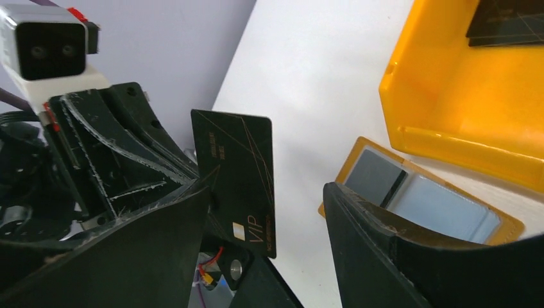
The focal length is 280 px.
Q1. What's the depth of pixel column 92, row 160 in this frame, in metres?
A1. 0.192 metres

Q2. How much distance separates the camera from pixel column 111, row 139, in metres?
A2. 0.187 metres

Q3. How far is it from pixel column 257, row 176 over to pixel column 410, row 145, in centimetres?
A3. 15.4 centimetres

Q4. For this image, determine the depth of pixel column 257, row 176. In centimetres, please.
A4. 14.9 centimetres

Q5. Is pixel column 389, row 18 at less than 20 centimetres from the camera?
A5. no

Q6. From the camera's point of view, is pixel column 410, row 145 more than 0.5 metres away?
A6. no

